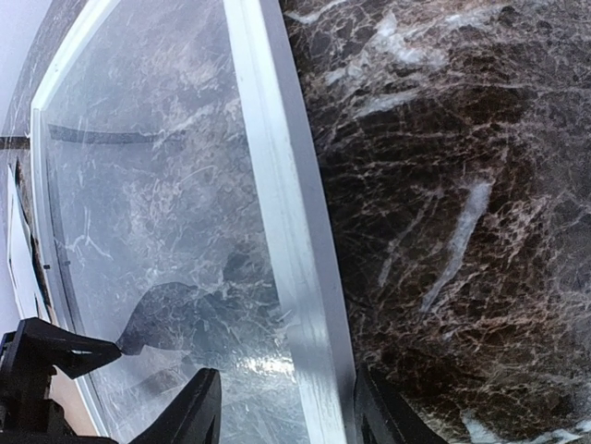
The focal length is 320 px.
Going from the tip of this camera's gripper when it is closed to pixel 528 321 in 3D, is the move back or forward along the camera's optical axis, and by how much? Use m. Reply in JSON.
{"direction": "back", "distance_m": 0.025}

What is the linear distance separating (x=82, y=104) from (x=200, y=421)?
9.66 inches

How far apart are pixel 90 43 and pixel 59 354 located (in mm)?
256

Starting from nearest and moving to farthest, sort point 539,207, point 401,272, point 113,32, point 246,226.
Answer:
point 539,207 → point 401,272 → point 246,226 → point 113,32

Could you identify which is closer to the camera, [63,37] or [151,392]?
[151,392]

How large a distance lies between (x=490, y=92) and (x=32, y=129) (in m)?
0.418

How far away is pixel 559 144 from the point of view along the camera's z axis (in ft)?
0.199

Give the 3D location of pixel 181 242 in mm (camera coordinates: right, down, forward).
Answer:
(-50, 10, 145)

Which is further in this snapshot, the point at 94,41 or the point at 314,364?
the point at 94,41

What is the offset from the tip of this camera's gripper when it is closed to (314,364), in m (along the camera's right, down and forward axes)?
(0.009, -0.004, 0.006)

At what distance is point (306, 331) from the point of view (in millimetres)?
99

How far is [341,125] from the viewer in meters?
0.096

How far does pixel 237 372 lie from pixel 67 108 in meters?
0.264

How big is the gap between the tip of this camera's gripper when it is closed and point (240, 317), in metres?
0.042

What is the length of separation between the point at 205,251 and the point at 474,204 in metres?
0.107

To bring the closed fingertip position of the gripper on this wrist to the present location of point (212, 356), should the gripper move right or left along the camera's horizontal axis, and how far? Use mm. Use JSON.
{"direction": "left", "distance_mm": 37}

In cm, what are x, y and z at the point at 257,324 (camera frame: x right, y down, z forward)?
(-1.2, 4.1, 12.4)

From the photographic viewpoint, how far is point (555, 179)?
6.3cm

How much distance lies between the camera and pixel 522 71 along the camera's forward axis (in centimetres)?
6.3

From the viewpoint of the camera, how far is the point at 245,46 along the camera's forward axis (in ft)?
0.339

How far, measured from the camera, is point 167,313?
0.159 metres

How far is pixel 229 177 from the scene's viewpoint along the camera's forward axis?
123 millimetres

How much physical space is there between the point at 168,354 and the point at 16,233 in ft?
1.774

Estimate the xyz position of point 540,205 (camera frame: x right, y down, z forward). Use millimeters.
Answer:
(68, -4, 66)

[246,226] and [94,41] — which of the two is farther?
[94,41]

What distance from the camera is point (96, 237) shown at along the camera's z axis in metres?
0.204

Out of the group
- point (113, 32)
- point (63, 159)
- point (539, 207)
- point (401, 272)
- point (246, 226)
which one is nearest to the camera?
point (539, 207)
